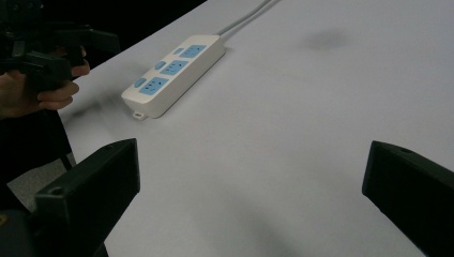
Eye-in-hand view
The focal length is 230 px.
[request] What's the real length of the power strip, longest dimension (inches)?
[reply] Approx. 6.6 inches.
